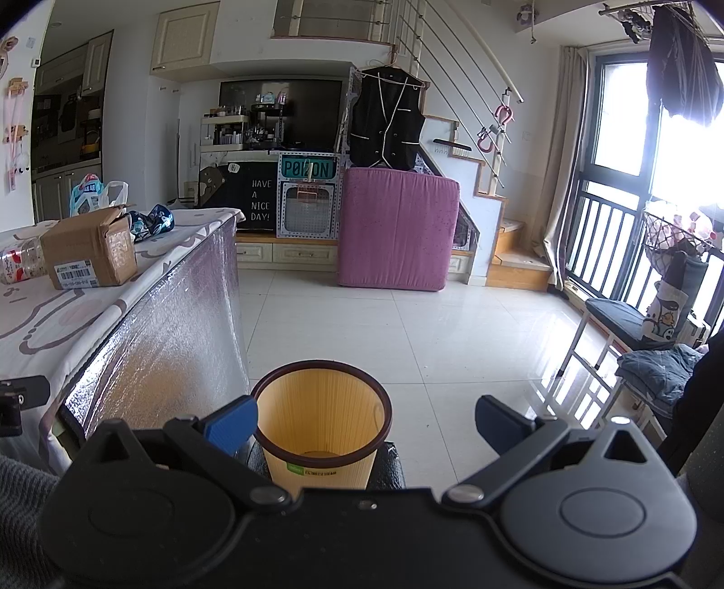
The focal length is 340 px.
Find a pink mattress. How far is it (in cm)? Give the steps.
Position in the image: (398, 219)
Opposite edges: (393, 288), (403, 171)
Span in the image = √((403 − 393)² + (288 − 171)²) = 117 px
Actual span ≈ 75.1 cm
Distance = focal length × actual span / span in the image = 340 × 75.1 / 117 = 218.2 cm
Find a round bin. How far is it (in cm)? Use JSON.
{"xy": [325, 416], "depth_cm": 71.5}
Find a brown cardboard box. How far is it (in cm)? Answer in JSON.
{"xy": [86, 250], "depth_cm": 30.1}
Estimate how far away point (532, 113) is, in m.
2.285
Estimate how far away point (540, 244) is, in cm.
267.1
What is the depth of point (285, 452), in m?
0.474
